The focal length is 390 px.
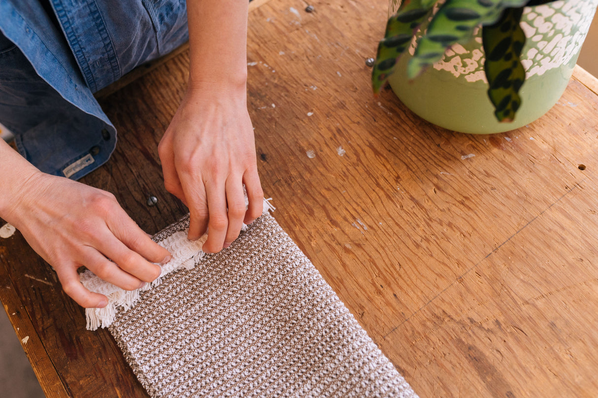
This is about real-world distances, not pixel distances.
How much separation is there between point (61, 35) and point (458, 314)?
0.58 meters

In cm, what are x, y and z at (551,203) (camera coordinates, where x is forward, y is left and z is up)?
(48, -31, -1)

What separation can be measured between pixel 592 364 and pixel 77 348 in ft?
1.83

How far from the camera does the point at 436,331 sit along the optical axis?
0.43m

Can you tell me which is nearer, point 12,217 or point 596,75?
point 12,217

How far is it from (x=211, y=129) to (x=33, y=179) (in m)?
0.20

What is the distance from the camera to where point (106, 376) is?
1.42ft

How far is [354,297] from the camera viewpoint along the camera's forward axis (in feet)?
1.49

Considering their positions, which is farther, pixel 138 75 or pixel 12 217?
pixel 138 75

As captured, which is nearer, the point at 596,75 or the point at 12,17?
the point at 12,17

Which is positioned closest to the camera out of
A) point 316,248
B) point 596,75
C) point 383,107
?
point 316,248

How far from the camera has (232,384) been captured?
1.30 feet

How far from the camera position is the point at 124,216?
16.6 inches

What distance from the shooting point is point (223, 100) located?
45 cm

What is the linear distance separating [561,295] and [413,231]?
0.56 ft

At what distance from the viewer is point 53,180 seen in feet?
1.43

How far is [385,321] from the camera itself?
439 millimetres

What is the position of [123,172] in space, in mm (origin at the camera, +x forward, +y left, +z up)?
(557, 250, 38)

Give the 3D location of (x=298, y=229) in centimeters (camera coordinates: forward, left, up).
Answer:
(50, 0, -4)

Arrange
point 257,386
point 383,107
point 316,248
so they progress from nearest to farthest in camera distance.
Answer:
point 257,386 < point 316,248 < point 383,107

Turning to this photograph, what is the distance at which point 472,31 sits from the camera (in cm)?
25

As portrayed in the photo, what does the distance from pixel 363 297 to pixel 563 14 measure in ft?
1.14

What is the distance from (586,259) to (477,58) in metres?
0.26
